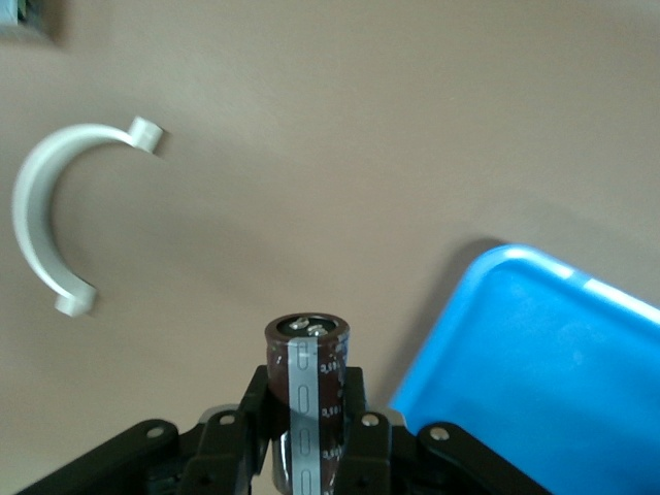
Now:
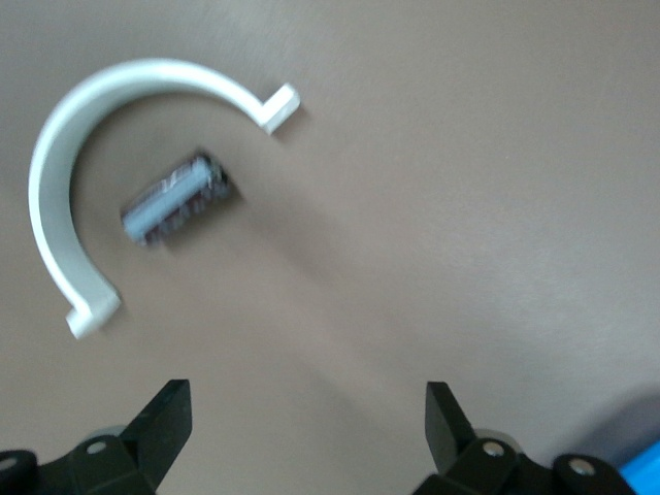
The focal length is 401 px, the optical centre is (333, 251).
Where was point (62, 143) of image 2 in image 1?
[35, 199]
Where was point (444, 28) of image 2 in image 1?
[231, 52]
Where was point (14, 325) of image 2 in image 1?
[40, 330]
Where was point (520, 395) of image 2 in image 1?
[375, 275]
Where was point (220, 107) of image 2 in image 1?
[119, 148]
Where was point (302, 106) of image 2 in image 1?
[164, 129]
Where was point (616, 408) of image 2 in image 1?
[449, 264]
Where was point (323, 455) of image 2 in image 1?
[256, 364]
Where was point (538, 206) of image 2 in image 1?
[332, 138]
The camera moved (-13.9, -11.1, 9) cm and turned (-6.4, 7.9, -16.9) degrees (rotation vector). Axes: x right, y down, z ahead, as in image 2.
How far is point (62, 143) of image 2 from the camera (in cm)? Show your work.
In image 1: (35, 199)
Lens distortion: small
With the camera's turn undone = (35, 199) rotated by (6.4, -7.9, 16.9) degrees = (-33, 36)
Disparity in y = 36 - 143 = -107 px
Pixels from centre = 36 - 251 = -215 px
Depth = (focal length * move down - pixels from centre * move ahead) / disparity = (401 * (-11.1) - (-215) * 9) / (-107) = (-4451.1 - (-1935)) / (-107) = -2516.1 / (-107) = 23.5 cm
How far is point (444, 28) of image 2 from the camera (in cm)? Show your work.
In image 1: (231, 52)
Lens distortion: small
With the camera's turn undone = (231, 52) rotated by (6.4, -7.9, 16.9) degrees = (238, -48)
Disparity in x = 238 - 444 = -206 px
Pixels from centre = 238 - 333 = -95 px
Depth = (focal length * move right - pixels from centre * move ahead) / disparity = (401 * (-13.9) - (-95) * 9) / (-206) = (-5573.9 - (-855)) / (-206) = -4718.9 / (-206) = 22.9 cm
